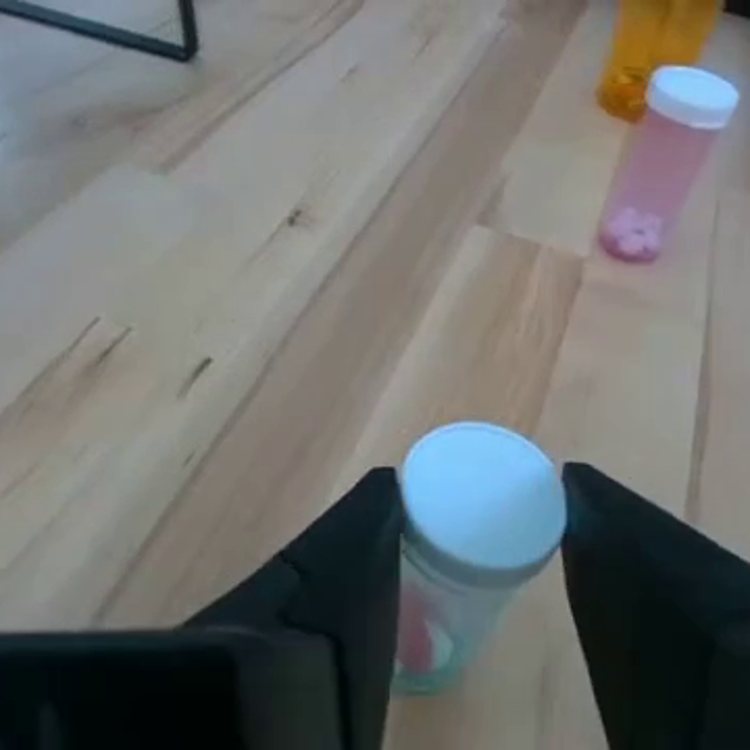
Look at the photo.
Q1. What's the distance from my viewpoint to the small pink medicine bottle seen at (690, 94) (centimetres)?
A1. 20.3 centimeters

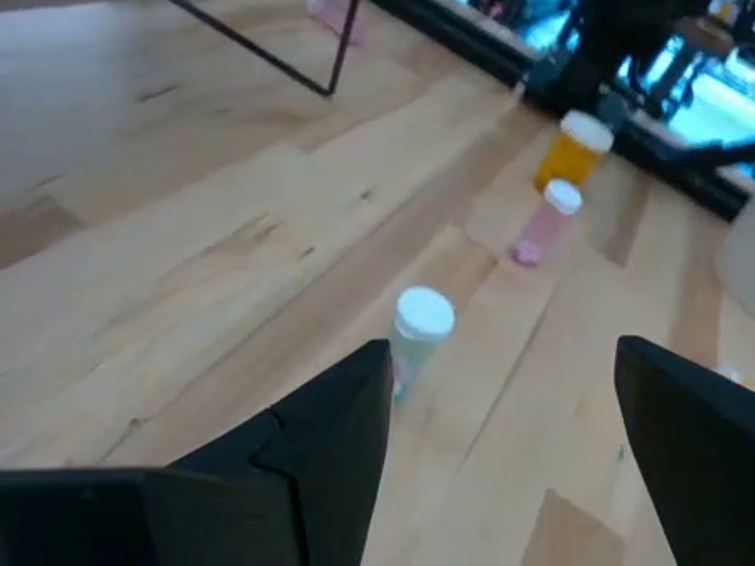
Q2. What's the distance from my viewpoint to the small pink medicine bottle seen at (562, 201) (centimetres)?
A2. 36.2 centimeters

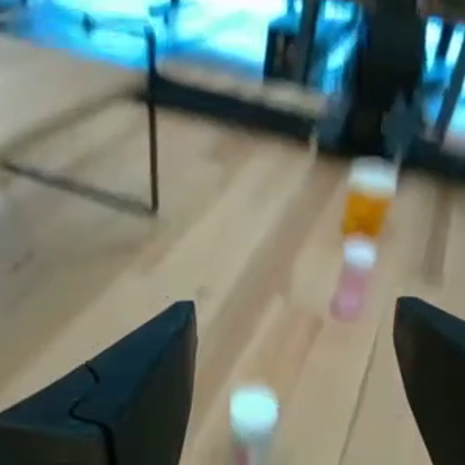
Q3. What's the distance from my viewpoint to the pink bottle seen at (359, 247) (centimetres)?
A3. 39.7 centimeters

